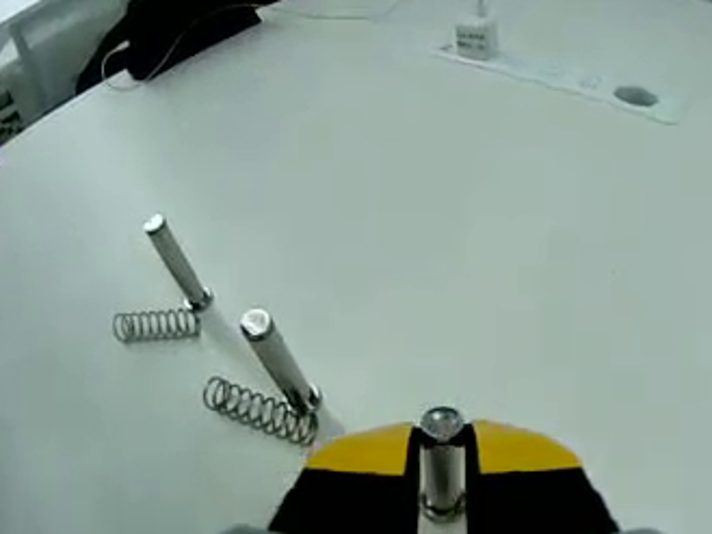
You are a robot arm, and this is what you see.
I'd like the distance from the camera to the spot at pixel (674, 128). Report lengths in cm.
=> The camera is 28.4cm from the spot at pixel (674, 128).
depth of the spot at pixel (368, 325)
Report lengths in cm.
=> Somewhere near 21.6cm.
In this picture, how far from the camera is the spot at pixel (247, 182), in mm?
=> Approximately 322mm.
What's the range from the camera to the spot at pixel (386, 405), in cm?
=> Approximately 18.5cm.
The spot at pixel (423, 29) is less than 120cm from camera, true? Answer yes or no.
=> yes
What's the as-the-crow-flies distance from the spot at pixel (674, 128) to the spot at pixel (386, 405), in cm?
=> Roughly 30.6cm.
